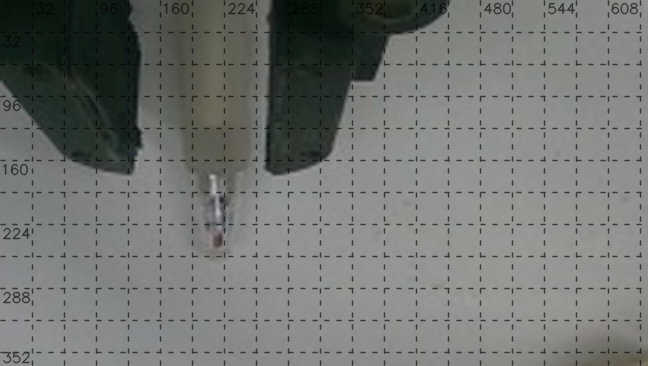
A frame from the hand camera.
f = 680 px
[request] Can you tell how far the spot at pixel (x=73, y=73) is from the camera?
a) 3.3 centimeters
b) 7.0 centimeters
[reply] b
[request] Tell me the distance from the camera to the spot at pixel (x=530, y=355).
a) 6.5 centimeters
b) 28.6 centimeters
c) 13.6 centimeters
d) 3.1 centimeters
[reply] c
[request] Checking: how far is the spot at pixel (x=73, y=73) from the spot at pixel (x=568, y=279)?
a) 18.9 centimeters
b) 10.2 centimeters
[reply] b
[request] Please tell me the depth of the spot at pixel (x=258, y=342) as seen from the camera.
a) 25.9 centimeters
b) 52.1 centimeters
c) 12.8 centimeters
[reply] c
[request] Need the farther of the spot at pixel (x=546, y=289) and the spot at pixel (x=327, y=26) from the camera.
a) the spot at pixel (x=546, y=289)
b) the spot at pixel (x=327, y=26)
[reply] a
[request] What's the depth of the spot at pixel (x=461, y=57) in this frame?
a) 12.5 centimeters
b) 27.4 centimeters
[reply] a
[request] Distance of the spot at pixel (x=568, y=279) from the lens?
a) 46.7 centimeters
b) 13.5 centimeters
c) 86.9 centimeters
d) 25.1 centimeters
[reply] b
